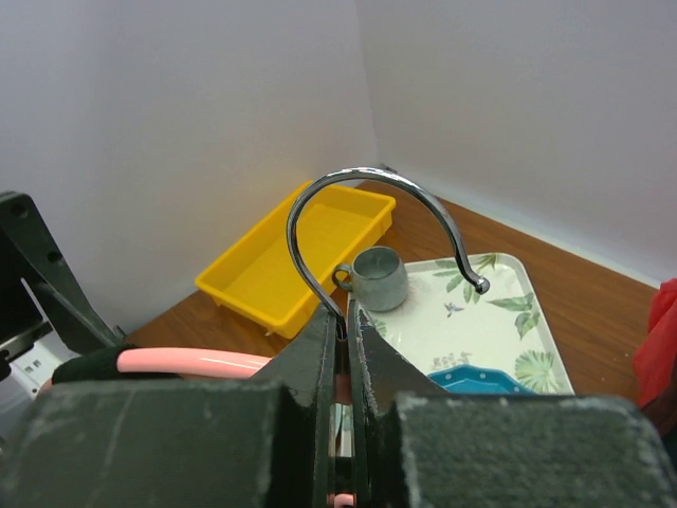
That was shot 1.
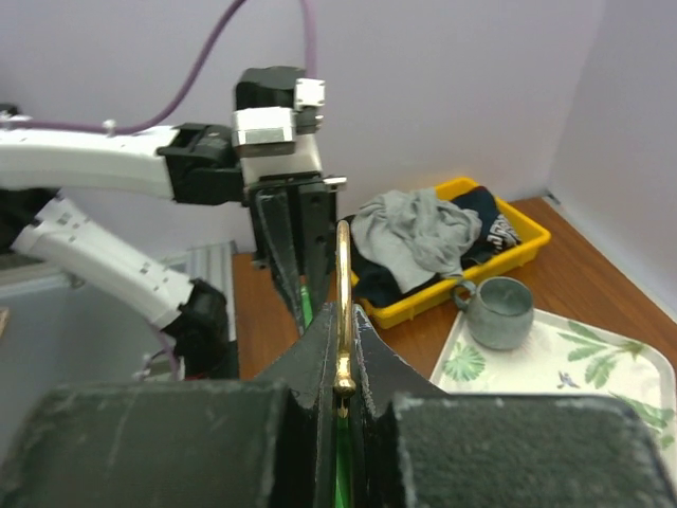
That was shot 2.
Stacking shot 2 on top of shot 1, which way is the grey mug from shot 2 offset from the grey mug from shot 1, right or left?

Right

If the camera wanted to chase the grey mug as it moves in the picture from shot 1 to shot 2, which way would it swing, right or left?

Right

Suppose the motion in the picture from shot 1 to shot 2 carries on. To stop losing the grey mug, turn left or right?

Right

